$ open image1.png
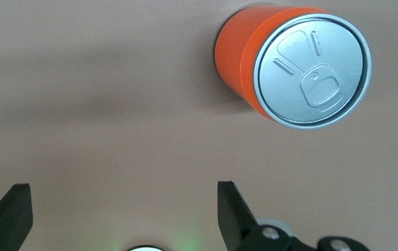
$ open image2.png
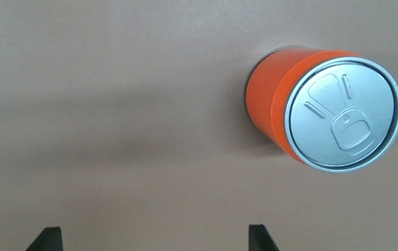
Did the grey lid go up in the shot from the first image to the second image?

no

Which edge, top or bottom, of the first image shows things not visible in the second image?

bottom

